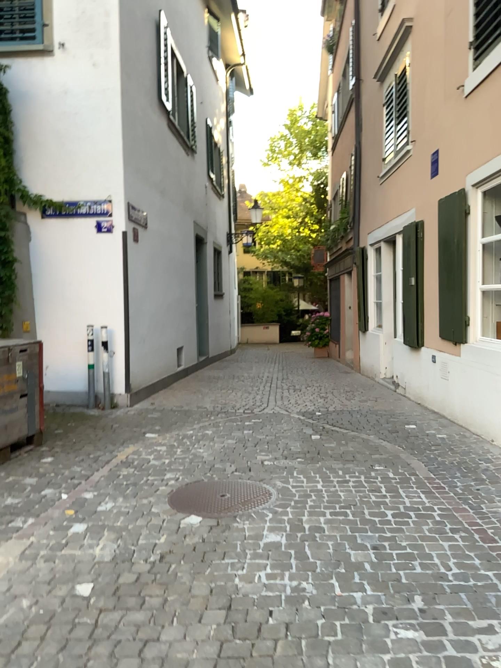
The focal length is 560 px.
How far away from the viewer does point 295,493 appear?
146 inches

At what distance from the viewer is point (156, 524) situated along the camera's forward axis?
3.22 metres

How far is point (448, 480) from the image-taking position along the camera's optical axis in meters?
3.92

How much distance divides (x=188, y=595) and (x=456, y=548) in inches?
53.8

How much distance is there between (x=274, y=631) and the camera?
213cm

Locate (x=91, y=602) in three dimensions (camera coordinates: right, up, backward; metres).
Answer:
(-0.68, -1.19, -2.41)

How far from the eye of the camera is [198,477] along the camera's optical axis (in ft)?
13.3

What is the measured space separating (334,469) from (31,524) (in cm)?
213

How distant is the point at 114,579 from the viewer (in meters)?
2.61

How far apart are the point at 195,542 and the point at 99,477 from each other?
55.2 inches

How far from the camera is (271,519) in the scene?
3254 mm

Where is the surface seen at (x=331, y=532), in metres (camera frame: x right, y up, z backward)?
(0.45, -1.12, -3.04)

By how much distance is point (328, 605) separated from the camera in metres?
2.29

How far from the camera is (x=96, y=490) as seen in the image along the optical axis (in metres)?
3.83

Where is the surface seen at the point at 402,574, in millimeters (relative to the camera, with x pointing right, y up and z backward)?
(692, -1123, -2539)
